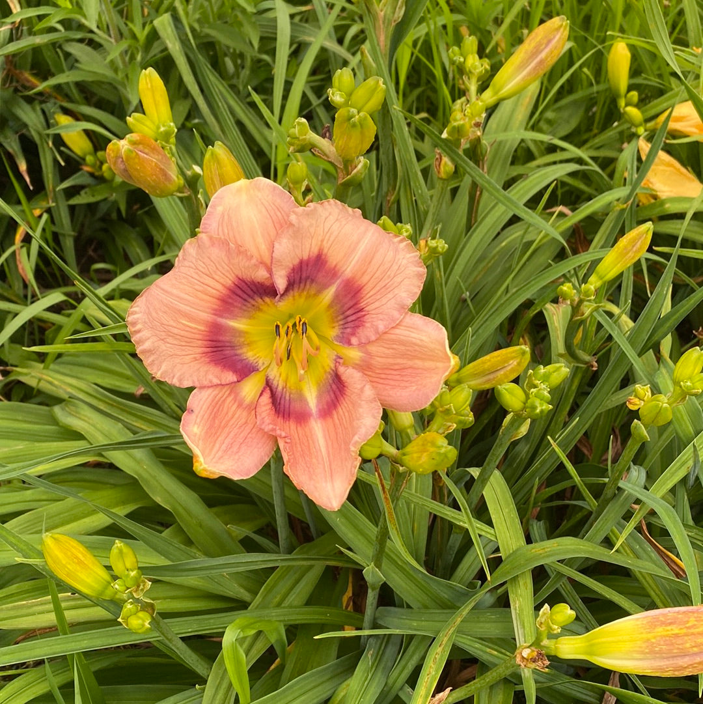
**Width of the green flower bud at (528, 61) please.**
1.9cm

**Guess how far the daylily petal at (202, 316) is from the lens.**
40.4cm

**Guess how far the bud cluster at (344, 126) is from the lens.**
41.7cm

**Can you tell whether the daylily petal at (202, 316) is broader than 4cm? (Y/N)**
Y

